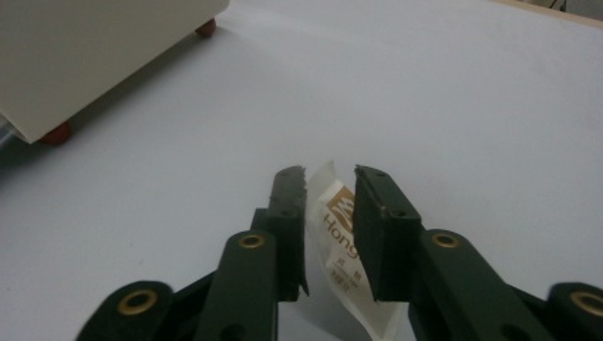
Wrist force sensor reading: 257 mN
does point [275, 97] sit further than 10 inches away from the lens
Format: JSON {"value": false}
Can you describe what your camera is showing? My dark gripper jaws are around a small white packet with brown printing, above a pale surface with a light-coloured boxy object on reddish-brown feet at the upper left.
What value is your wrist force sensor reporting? 257 mN
Which one is more in the foreground, point [373, 249] or point [534, 155]? Format: JSON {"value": "point [373, 249]"}
From the camera's point of view, which is nearer: point [415, 226] or point [509, 54]? Format: JSON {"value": "point [415, 226]"}
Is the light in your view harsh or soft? Fairly soft
How far away from the viewer does the white sachet at [334, 229] sit, in inches? Format: JSON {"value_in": 4.3}
